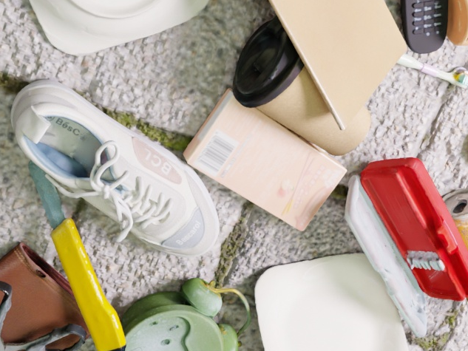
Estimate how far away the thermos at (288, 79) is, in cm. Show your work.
Edge pixels: (246, 41), (352, 150)
Actual span parallel to the image plane ≈ 14.8 cm
Span in pixels = √((352 − 246)² + (150 − 41)²) = 152 px
Focal length ≈ 680 px
Distance from the camera = focal length × actual span ÷ span in pixels = 680 × 14.8 ÷ 152 = 66.2 cm
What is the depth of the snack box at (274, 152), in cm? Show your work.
Edge pixels: (203, 124), (323, 203)
Actual span parallel to the image plane ≈ 15.0 cm
Span in pixels = √((323 − 203)² + (203 − 124)²) = 144 px
Distance from the camera = focal length × actual span ÷ span in pixels = 680 × 15.0 ÷ 144 = 70.8 cm
